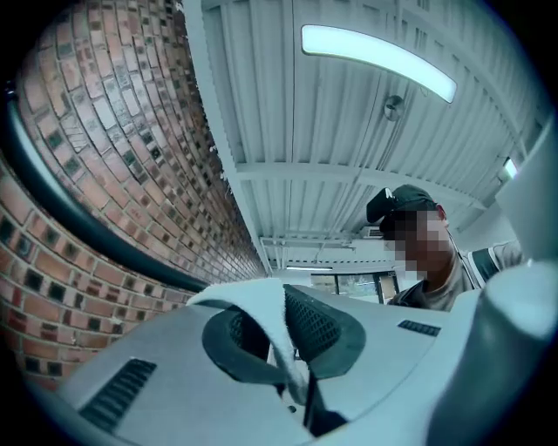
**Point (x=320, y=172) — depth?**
1.38 m

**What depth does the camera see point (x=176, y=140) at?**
0.52 m

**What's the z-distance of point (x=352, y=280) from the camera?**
4.07 m

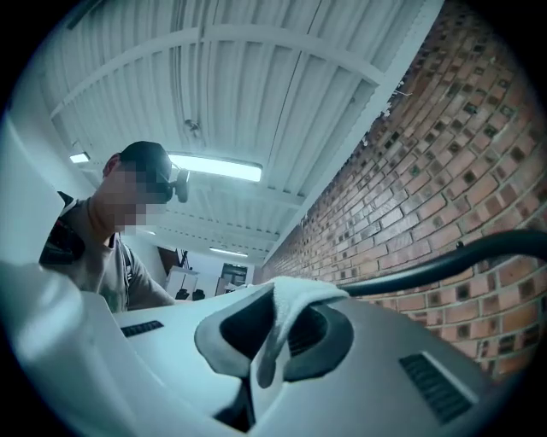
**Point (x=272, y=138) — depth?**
1.28 m

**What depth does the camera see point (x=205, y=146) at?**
1.38 m

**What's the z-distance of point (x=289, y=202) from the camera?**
1.90 m

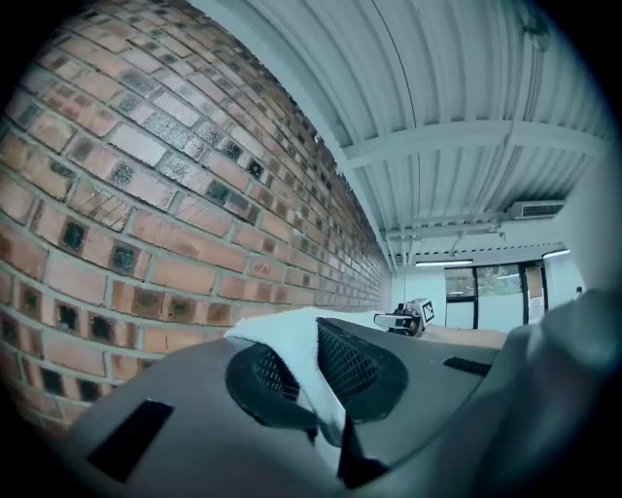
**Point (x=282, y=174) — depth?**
0.44 m

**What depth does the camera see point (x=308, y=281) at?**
0.53 m

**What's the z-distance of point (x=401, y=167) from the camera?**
1.25 m

